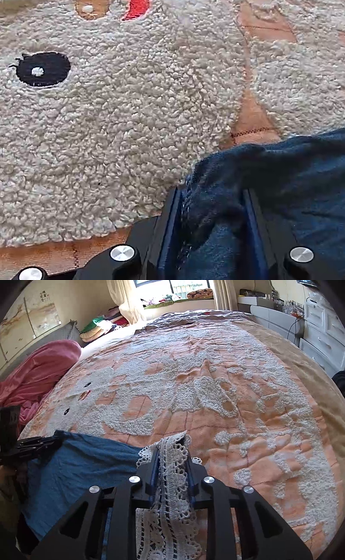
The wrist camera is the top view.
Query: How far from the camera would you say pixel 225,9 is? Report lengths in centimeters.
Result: Approx. 19.4 centimeters
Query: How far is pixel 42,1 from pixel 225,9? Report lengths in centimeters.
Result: Approx. 12.6 centimeters
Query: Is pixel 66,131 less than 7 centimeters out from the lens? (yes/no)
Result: No
